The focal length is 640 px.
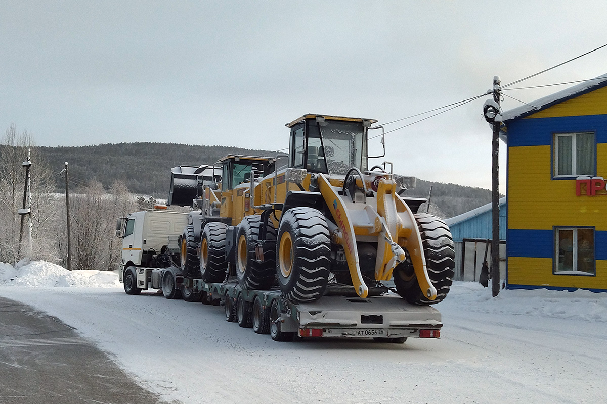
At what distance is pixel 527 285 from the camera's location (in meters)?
21.0

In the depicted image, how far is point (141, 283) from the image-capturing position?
22.8m

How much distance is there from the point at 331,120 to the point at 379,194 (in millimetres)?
2708

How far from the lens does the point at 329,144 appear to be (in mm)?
12914

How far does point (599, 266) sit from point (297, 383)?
14998 mm

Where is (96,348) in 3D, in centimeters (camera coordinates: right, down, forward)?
(-337, 239, 1038)

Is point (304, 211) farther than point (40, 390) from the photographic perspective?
Yes

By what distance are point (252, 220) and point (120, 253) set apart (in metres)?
49.5

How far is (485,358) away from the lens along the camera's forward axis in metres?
10.1

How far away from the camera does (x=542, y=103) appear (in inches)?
822

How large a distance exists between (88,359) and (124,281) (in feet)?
49.9

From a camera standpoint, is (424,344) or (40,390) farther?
(424,344)

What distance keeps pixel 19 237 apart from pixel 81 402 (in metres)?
37.2

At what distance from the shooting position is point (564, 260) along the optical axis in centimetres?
2066

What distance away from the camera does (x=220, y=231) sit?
15.8 m

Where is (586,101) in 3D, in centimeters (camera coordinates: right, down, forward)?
(913, -326, 2056)

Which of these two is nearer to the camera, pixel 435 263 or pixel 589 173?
pixel 435 263

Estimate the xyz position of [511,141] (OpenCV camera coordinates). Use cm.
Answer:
(703, -206, 2156)

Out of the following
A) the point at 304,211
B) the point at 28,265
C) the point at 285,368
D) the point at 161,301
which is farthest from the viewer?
the point at 28,265

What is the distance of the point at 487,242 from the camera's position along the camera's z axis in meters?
31.8

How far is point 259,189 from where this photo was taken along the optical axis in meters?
14.7

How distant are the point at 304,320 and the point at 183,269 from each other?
8.66 m

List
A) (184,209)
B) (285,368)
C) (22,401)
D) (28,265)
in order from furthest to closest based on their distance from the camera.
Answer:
(28,265), (184,209), (285,368), (22,401)
